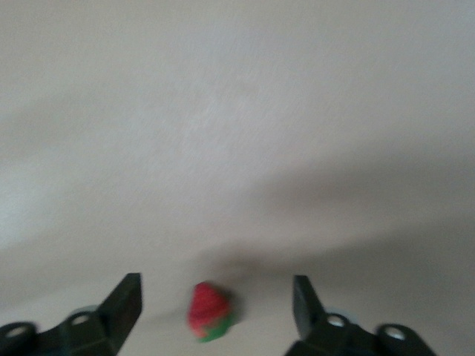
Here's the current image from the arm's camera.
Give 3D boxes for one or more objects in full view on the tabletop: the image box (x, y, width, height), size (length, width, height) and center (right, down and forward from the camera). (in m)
1. red toy strawberry: [188, 282, 45, 60]; [0.036, 0.029, 0.021]; [-0.021, 0.098, 0.213] m

